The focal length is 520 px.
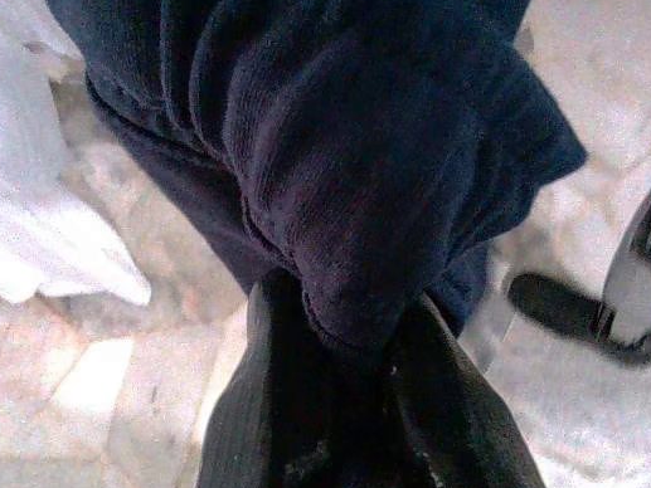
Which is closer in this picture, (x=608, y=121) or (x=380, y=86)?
(x=380, y=86)

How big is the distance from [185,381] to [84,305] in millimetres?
206

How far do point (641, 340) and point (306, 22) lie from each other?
0.723m

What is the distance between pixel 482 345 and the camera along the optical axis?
2.268 feet

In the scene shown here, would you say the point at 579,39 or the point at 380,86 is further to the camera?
the point at 579,39

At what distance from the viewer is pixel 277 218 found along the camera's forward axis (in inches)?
2.63

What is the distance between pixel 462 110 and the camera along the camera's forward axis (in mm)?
63

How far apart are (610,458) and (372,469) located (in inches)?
27.70

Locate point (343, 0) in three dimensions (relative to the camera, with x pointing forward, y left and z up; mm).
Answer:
(61, -2, 29)

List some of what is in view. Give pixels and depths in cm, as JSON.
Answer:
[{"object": "garment", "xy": [340, 149], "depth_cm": 6.1}]

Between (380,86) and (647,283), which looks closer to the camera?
(380,86)

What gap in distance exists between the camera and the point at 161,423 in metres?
0.697

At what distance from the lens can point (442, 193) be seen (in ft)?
0.201

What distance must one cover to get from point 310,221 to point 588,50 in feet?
3.164

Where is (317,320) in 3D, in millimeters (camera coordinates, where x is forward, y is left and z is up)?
(66, 1, -10)

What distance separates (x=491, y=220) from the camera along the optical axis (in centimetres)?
7.1

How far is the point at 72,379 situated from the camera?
727 millimetres

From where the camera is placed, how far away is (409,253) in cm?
6.2
